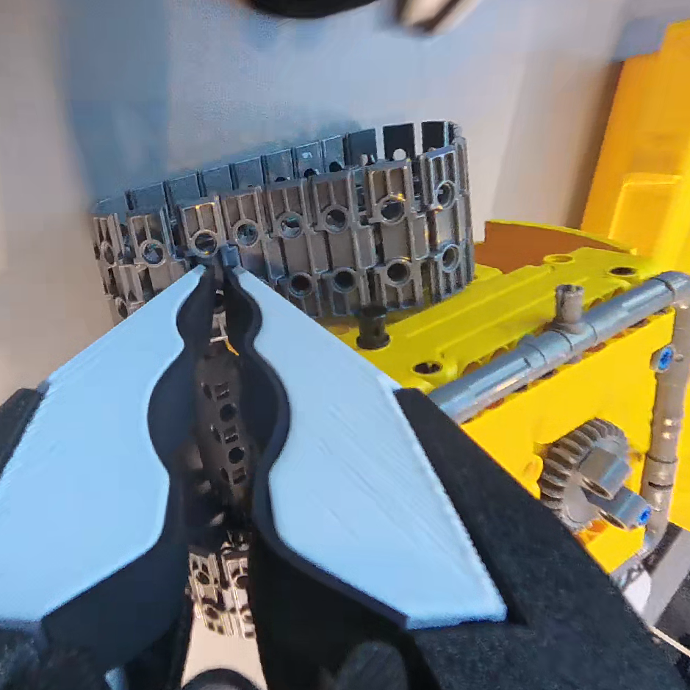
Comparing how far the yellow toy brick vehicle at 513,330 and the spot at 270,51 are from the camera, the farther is the spot at 270,51.
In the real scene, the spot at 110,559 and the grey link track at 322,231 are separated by 3.8 inches, point to point.
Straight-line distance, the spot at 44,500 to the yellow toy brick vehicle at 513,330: 4.2 inches.
